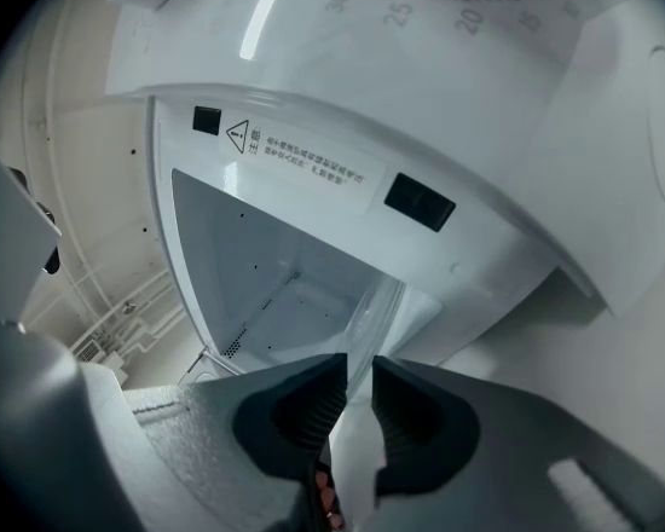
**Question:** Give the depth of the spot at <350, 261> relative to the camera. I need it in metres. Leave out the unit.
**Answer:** 0.371

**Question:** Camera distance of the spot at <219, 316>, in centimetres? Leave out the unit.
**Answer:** 21.6

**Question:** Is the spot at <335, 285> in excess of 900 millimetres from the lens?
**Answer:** No.

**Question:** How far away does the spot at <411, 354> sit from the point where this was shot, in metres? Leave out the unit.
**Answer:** 0.107

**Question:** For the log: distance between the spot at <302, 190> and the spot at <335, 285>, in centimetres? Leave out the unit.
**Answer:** 36.3

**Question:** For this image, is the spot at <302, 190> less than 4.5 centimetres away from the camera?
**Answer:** No.

